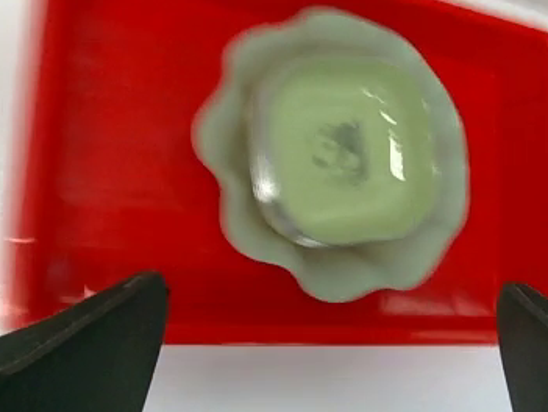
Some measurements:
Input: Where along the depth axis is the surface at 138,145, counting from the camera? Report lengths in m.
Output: Around 0.486 meters
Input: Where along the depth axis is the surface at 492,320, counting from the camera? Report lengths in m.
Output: Around 0.550 meters
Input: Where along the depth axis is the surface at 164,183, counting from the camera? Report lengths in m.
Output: Around 0.489 meters
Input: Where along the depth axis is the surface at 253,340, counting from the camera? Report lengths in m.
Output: Around 0.418 meters
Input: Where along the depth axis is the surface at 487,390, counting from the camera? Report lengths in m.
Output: Around 0.556 meters
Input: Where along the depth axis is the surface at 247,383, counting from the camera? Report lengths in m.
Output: Around 0.487 meters
